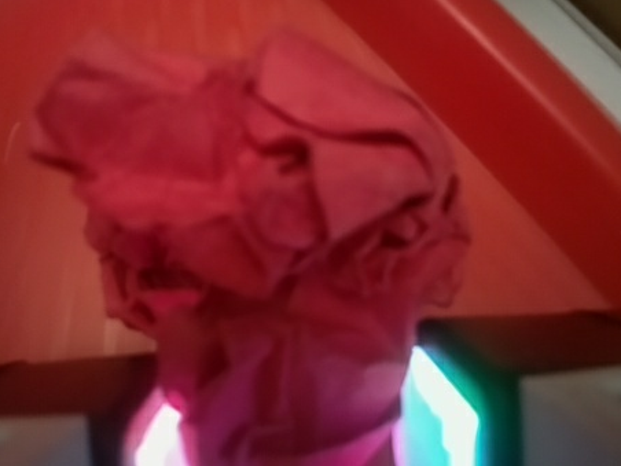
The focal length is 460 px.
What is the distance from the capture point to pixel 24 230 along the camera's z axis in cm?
9.0

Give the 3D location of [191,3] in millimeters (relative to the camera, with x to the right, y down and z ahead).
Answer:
(-29, -57, 109)

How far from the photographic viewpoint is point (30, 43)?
10.0cm

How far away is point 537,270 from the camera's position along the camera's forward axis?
0.106m

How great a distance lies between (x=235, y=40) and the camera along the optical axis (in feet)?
0.356

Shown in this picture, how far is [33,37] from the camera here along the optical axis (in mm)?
100

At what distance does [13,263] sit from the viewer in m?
0.088

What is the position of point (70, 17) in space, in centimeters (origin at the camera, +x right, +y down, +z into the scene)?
(-5.7, -5.2, 10.3)

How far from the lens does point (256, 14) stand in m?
0.111

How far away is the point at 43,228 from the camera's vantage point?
91mm

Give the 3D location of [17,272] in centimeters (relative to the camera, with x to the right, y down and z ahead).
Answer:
(-5.9, 0.8, 8.8)

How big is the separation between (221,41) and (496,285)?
0.284 ft

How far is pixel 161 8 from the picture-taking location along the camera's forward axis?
0.108 m
